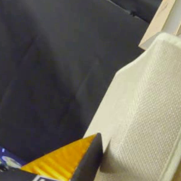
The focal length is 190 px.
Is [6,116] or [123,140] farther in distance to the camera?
[6,116]

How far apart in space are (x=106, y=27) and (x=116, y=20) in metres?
0.071

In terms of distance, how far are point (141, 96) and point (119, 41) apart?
0.903 metres

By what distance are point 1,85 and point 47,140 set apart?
417 millimetres

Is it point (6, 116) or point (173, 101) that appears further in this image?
point (6, 116)

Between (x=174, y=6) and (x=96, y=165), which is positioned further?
(x=174, y=6)

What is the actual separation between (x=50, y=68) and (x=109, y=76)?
1.053ft

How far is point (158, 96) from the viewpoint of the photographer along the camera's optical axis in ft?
0.405

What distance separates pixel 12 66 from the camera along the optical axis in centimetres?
102.5

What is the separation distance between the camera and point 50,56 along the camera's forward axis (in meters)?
1.025

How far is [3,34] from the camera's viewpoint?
1.017 metres

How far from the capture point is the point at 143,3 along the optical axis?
2.781ft

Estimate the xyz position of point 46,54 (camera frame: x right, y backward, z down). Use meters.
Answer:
(-0.249, -1.026, -0.205)

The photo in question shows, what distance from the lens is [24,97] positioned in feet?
3.387

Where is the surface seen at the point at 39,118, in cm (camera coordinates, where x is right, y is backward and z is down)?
(-28.5, -104.0, 18.6)

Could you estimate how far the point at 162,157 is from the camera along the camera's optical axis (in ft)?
0.380

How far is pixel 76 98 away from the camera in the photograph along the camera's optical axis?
1.029 meters

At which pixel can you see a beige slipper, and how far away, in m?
(146, 130), 0.121 m
